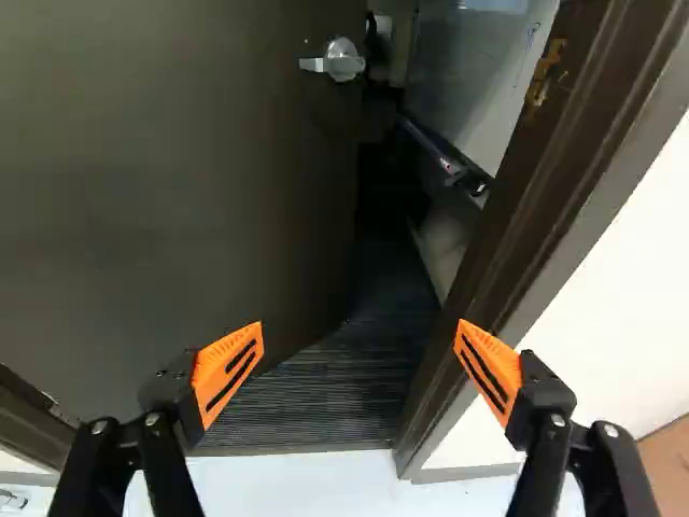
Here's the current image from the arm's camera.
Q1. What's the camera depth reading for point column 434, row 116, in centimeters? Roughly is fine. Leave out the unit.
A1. 135

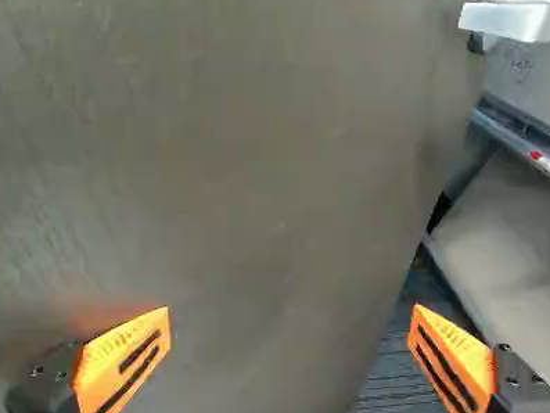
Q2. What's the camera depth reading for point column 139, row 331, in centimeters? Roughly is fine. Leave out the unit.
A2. 15

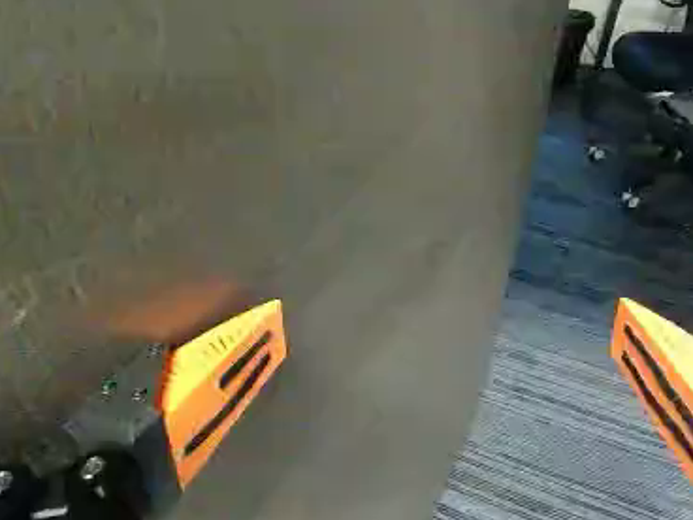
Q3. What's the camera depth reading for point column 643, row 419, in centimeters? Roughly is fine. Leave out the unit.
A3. 101

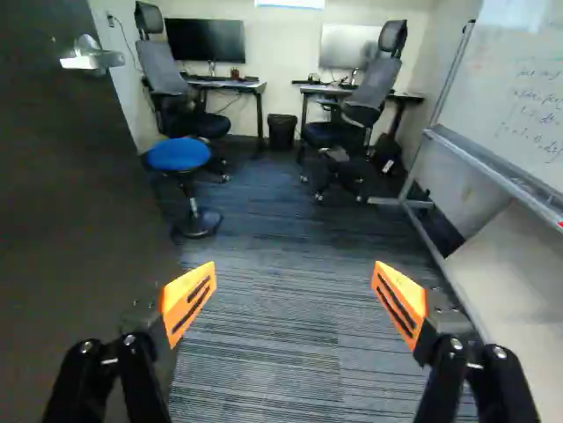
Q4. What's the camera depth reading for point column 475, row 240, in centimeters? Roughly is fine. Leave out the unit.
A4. 117

